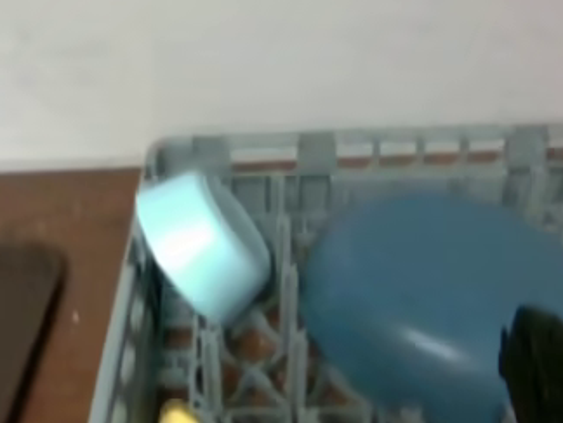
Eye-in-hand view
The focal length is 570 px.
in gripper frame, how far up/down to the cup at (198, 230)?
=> down: 13.2 cm
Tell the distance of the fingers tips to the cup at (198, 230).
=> 28.1 cm
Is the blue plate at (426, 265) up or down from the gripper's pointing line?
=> down
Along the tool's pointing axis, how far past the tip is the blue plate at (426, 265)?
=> 22.2 cm
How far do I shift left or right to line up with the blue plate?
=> right: 13.2 cm
